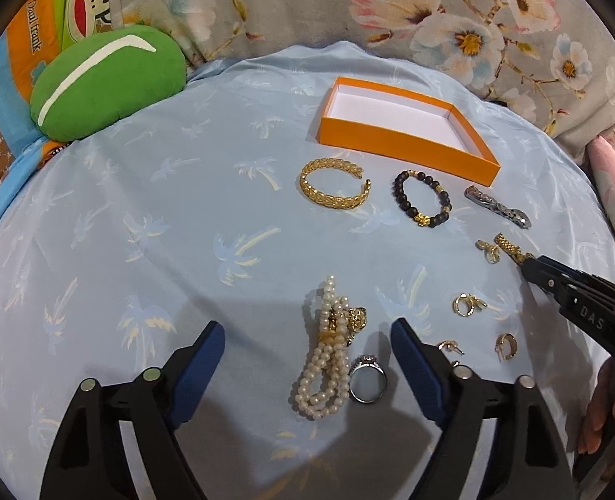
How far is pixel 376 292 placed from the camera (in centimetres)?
14.0

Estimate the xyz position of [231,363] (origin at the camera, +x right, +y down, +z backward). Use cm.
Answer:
(-3.7, 5.5, -10.9)

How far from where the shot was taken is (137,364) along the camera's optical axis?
0.331ft

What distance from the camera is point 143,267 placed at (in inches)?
5.46

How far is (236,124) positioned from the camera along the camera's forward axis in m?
0.266

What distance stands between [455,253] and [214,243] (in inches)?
6.68

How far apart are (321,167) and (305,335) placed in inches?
5.90

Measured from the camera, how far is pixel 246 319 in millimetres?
125

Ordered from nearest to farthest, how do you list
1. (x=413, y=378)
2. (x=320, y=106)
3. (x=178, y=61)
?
(x=413, y=378) < (x=320, y=106) < (x=178, y=61)

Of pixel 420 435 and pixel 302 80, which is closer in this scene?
pixel 420 435

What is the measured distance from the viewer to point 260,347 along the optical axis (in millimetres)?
116

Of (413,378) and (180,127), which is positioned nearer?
(413,378)

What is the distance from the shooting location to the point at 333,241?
0.532ft

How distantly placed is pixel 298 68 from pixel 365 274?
1.420 ft

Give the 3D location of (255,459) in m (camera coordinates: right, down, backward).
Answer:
(-0.023, 0.093, -0.081)

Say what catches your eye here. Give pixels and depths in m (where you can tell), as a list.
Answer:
- silver ring [367,384]
- pink pillow [611,180]
- pearl bracelet [326,372]
- empty orange box [403,141]: 0.220 m
- green cushion [105,83]

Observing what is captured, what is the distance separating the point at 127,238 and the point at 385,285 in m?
0.183

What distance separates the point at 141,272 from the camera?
13.6 cm
